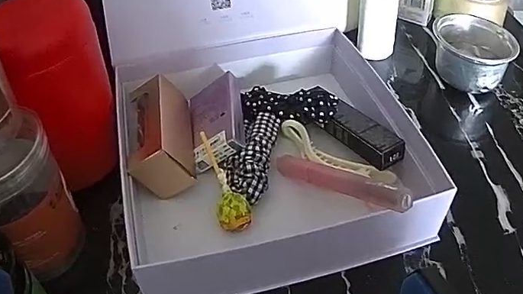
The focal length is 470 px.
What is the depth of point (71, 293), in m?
0.319
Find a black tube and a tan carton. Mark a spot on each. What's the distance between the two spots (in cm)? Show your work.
Black tube: pixel (364, 127), depth ≈ 36.5 cm
Tan carton: pixel (154, 137), depth ≈ 35.2 cm
Gap in the image plane ≈ 16.8 cm
Depth gap = 36.5 - 35.2 = 1.3 cm
Total distance = √(gap in the image plane² + depth gap²) = √(16.8² + 1.3²) = 16.9 cm
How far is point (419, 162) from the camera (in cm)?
32.6
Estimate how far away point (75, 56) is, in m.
0.326
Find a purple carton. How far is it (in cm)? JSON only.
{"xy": [218, 110], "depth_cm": 39.9}
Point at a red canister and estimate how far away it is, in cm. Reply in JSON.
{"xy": [51, 87], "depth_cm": 32.0}
